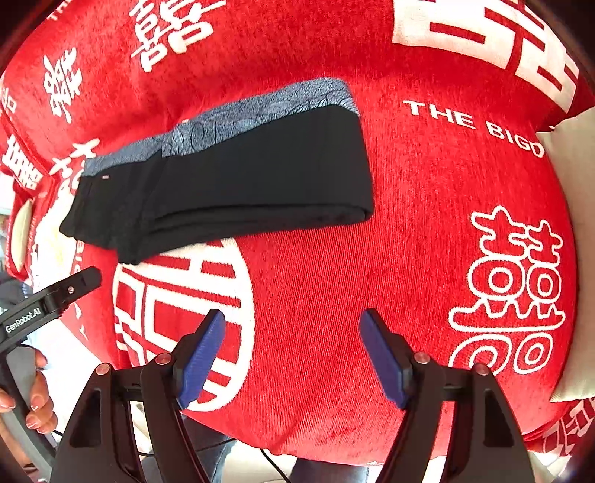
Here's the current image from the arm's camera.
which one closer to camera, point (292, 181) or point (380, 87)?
point (292, 181)
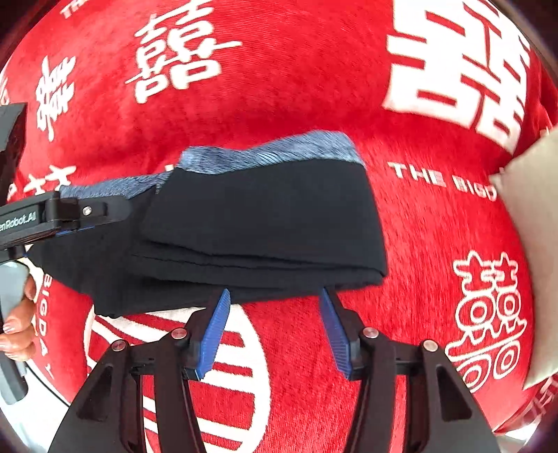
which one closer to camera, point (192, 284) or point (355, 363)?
point (355, 363)
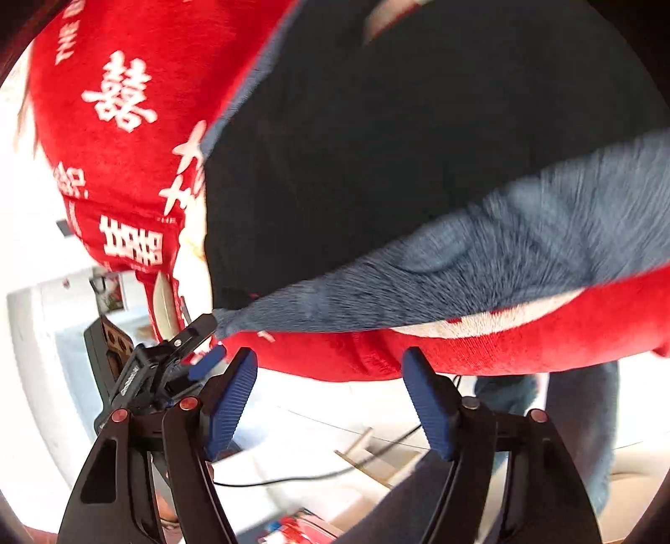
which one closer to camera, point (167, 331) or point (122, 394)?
point (122, 394)
